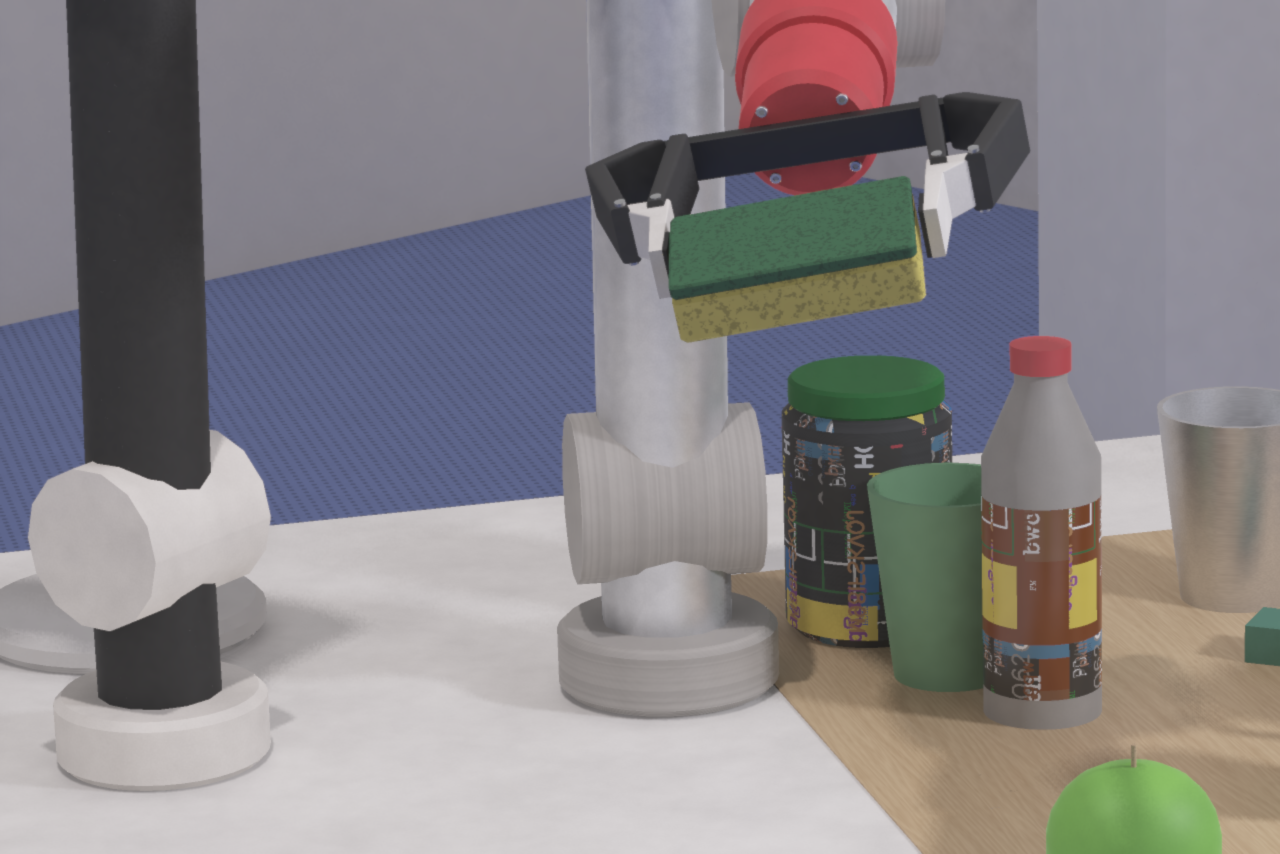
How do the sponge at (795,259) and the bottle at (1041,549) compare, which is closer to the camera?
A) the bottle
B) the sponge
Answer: B
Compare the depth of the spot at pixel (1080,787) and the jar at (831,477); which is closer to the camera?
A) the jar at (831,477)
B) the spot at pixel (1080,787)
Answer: B
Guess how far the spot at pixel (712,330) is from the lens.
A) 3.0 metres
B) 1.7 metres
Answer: B
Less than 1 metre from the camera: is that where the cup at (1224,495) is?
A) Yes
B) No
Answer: B
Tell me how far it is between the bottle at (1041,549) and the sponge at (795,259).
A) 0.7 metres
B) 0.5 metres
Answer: B
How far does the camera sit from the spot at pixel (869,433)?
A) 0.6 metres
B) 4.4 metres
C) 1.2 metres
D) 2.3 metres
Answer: D
